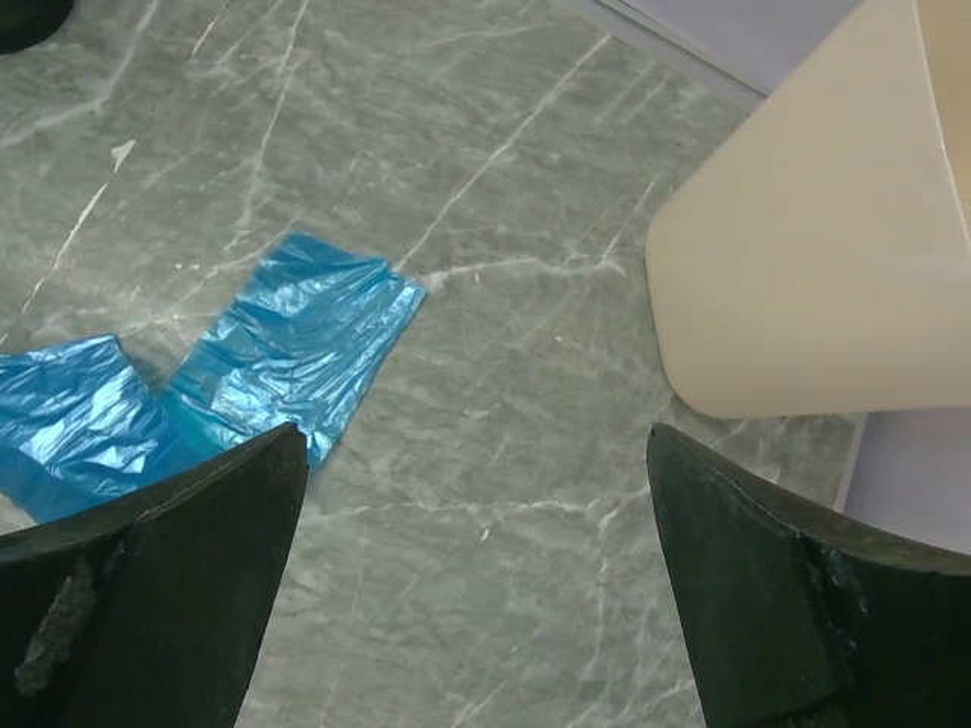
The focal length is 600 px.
Input: If this photo were rotated 180 degrees, would the trash bin at pixel column 820, row 258 end up left of centre?
a. no
b. yes
Output: b
Input: Bucketing x into two bins where bin 0 is the right half, which does the part of the trash bin at pixel column 820, row 258 fall in, column 1 or column 0?
a. column 0
b. column 1
Output: a
